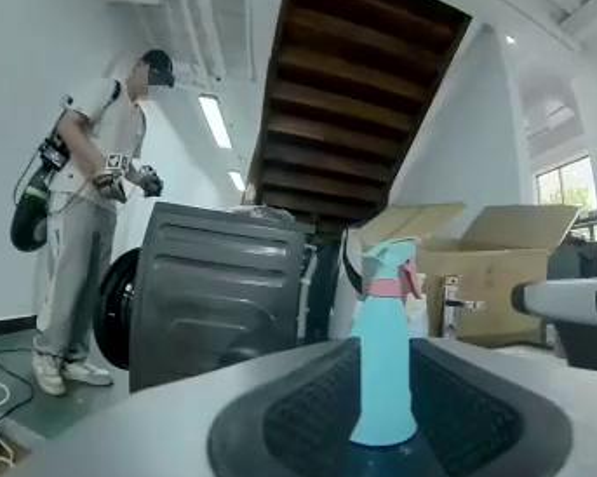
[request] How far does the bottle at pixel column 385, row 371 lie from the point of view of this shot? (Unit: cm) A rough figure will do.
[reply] About 21 cm from the camera.
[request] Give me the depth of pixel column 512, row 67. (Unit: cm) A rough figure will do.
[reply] The camera is 101 cm from pixel column 512, row 67.
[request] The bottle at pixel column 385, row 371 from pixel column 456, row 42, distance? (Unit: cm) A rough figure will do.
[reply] That's roughly 209 cm.
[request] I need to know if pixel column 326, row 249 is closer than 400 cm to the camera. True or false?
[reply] true
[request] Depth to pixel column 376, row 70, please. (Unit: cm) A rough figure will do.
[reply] Approximately 166 cm.
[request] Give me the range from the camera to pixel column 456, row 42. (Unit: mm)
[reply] Looks like 1301 mm.
